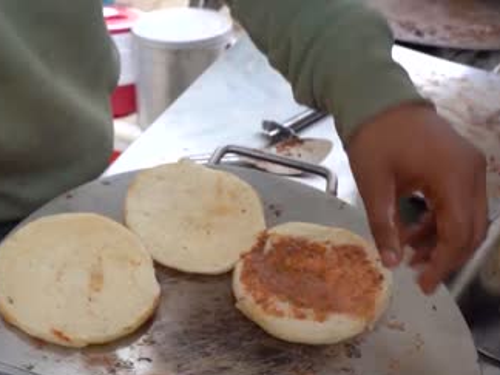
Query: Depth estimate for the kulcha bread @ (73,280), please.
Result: 57.2 centimeters
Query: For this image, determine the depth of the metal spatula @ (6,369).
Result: 49.1 centimeters
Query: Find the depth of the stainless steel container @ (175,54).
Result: 110.9 centimeters
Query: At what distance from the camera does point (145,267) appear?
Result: 58.0 centimeters
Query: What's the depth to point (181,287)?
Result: 58.6 centimeters
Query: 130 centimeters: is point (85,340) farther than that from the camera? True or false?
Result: false
